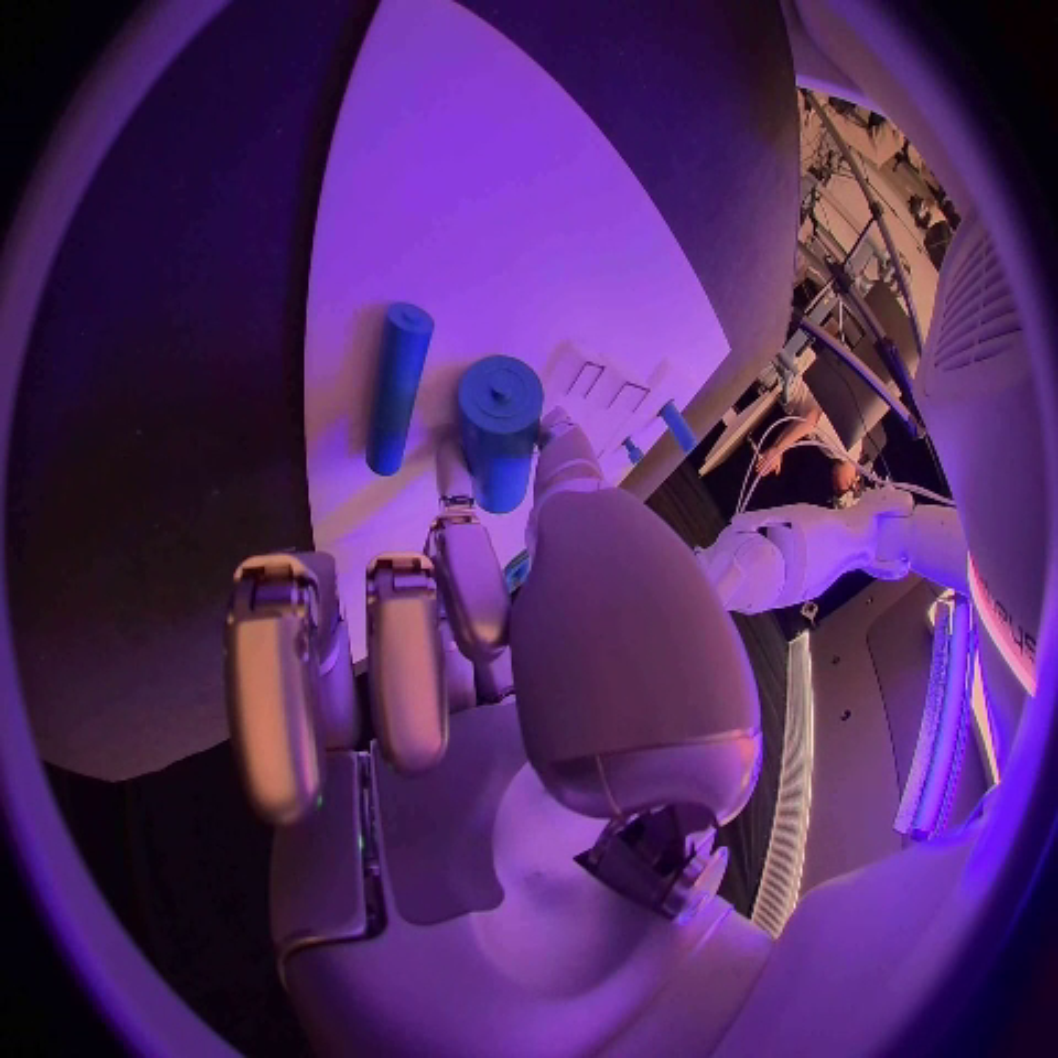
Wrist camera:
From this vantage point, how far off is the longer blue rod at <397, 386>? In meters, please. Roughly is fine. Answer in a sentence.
Seen from the camera, the longer blue rod at <397, 386> lies at a depth of 0.08 meters.
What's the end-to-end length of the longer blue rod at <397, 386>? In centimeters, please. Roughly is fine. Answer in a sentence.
Along its longest axis, the longer blue rod at <397, 386> measures 5 centimeters.
